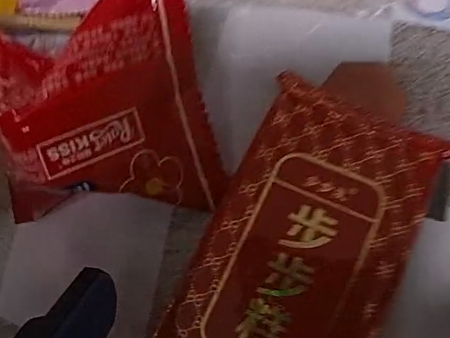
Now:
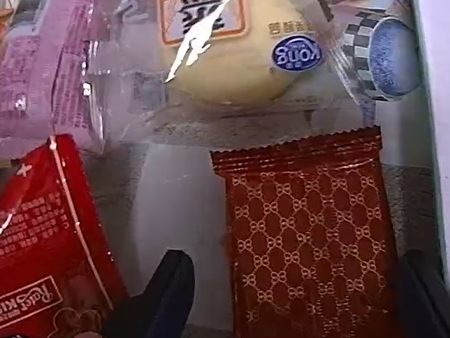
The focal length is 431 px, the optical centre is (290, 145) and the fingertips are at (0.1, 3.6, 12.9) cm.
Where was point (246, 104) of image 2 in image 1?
out of view
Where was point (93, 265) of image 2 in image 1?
[182, 105]
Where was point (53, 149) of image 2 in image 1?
out of view
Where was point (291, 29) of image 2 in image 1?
out of view
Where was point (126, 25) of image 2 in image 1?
out of view
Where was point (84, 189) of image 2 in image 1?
[180, 14]
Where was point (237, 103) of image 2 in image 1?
out of view
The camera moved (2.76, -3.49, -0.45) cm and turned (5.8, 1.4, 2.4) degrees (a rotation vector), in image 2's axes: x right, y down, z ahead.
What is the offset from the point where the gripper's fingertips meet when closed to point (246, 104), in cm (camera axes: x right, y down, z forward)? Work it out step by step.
Match in image 1: out of view, so can't triangulate
Estimated depth ≈ 15.5 cm
Right of the camera = (x - centre x) × depth / focal length = (246 - 290) × 15.5 / 431 = -1.6 cm
Down from the camera = (y - centre y) × depth / focal length = (104 - 145) × 15.5 / 431 = -1.5 cm
From the fingertips = (right, down, depth) - fingertips = (-1.6, -1.5, 15.5) - (0.1, 3.6, 12.9) = (-1.7, -5.1, 2.6) cm
Between the fingers? no
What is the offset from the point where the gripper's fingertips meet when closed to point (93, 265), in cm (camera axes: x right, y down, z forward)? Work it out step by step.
Match in image 1: (182, 105)
Lens distortion: too large to triangulate
Estimated depth ≈ 11.8 cm
Right of the camera ≈ -6.0 cm
Down from the camera ≈ 3.7 cm
From the fingertips = (right, down, depth) - fingertips = (-6.0, 3.7, 11.8) - (0.1, 3.6, 12.9) = (-6.1, 0.1, -1.1) cm
Between the fingers? no
